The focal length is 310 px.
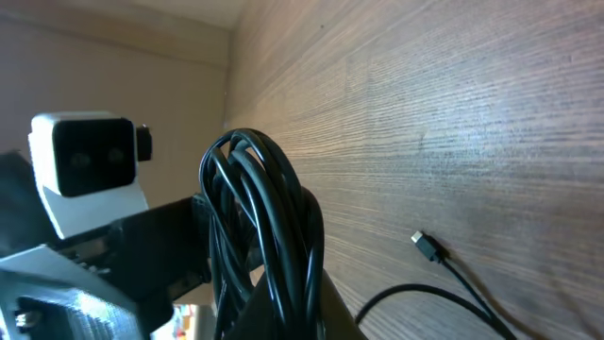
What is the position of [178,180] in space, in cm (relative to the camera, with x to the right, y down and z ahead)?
(-32.4, 3.1, 82.5)

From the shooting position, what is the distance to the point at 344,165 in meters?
0.302

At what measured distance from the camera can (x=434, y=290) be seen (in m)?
0.198

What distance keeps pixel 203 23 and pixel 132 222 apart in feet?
2.632

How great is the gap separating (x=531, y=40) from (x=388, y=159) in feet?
0.387

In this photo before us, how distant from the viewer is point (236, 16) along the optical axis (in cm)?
78.5

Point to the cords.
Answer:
[260,208]

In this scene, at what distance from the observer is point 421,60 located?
0.725 ft

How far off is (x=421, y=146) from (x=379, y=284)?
11.4 cm

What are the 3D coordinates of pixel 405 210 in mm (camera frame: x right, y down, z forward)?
(79, 30, 226)

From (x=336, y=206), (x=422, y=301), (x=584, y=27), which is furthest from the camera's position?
(x=336, y=206)

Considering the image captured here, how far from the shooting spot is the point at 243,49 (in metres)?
0.718

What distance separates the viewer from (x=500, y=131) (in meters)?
0.167

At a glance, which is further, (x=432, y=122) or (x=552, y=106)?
(x=432, y=122)

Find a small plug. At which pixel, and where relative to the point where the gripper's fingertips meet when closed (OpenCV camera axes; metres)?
(427, 246), offset (0.085, 0.017, 0.108)

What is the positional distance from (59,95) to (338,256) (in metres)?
0.802

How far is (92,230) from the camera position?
16.8cm

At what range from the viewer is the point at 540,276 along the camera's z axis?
14.5 centimetres

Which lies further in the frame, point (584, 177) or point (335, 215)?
point (335, 215)
